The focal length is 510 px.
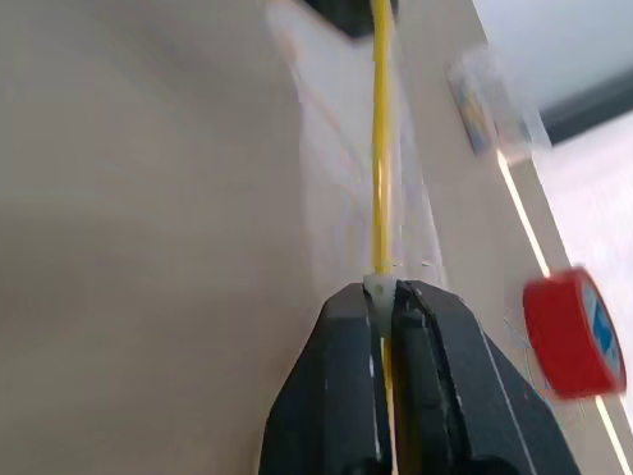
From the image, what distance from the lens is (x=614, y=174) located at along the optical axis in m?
0.716

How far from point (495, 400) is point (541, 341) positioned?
36.5cm

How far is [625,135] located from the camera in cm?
71.7

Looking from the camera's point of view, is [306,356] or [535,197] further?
[535,197]

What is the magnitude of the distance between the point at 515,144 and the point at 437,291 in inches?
16.86

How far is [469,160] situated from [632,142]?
0.448 metres

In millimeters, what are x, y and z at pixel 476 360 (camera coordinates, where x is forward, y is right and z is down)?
(66, 21, 16)

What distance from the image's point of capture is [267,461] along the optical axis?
0.197 feet

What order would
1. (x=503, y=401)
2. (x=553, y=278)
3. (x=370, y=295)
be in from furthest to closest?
(x=553, y=278) → (x=370, y=295) → (x=503, y=401)

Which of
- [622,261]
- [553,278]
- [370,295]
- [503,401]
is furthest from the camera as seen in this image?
[622,261]

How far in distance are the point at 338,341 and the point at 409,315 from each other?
0.047ft

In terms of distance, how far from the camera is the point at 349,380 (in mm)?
63

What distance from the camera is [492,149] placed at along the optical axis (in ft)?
1.463

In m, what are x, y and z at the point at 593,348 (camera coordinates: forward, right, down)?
(0.368, 0.210, 0.084)

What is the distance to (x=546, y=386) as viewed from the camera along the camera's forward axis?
382mm

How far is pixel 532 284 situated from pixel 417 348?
0.386m

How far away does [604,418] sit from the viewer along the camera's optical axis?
0.460 meters

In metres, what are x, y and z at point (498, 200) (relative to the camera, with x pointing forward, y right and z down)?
(0.439, 0.161, -0.033)

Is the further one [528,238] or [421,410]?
[528,238]

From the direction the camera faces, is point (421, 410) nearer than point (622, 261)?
Yes

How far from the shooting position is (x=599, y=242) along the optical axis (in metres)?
0.708

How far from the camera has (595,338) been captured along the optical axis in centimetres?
37.6

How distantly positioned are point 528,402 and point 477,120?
40.8 cm
